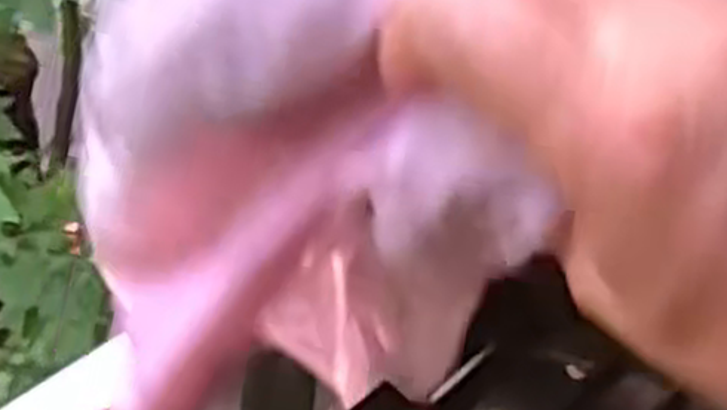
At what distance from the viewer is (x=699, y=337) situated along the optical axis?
0.215 m

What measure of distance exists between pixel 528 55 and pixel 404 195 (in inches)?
2.04

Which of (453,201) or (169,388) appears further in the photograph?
(169,388)

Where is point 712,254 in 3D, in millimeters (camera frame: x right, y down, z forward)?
(61, 9, 201)

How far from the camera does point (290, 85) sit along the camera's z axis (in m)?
0.248

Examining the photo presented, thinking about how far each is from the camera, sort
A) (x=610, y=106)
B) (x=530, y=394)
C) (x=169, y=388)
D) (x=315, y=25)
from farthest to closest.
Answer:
(x=530, y=394), (x=169, y=388), (x=315, y=25), (x=610, y=106)

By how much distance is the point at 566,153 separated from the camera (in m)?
0.206

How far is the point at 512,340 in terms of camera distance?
1.202 feet

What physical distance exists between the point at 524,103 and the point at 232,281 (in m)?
0.093

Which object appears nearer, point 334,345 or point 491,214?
point 491,214

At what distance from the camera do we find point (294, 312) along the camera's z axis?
0.373m

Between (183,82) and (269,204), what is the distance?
3.3 cm

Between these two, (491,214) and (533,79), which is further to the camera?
(491,214)

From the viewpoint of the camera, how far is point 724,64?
0.201 m

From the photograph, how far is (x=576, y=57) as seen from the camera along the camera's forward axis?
206 millimetres

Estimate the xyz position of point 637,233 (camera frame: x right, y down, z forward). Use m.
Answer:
(0.049, 0.005, 0.205)

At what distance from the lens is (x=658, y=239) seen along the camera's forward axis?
0.668 ft

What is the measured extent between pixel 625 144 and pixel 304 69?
0.075 meters

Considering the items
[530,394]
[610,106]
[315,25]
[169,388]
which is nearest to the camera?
[610,106]

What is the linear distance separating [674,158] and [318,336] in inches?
7.90

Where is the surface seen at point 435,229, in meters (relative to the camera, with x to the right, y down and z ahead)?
(0.015, 0.005, 0.247)

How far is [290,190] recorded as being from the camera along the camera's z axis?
0.260 metres
